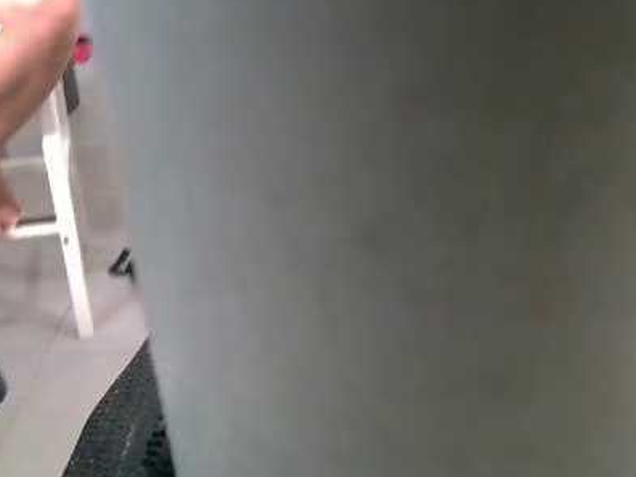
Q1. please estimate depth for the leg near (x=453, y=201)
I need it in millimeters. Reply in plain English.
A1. It's roughly 52 millimetres from the lens.

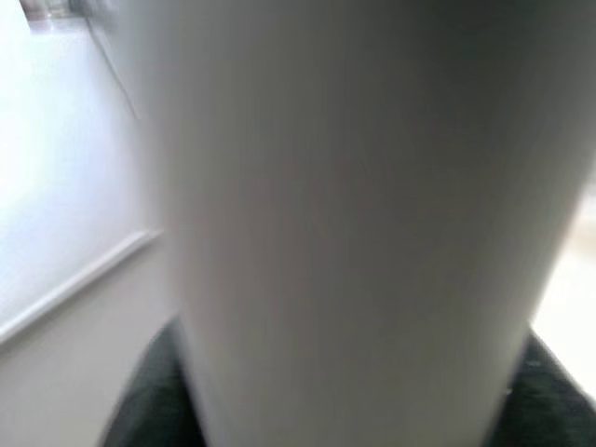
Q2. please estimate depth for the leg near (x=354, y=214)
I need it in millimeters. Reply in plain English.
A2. It's roughly 57 millimetres from the lens.

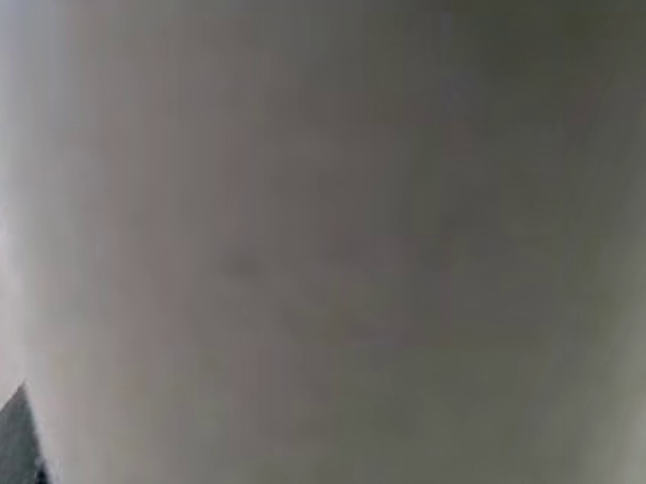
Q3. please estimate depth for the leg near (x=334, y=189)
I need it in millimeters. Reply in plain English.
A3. It's roughly 50 millimetres from the lens.

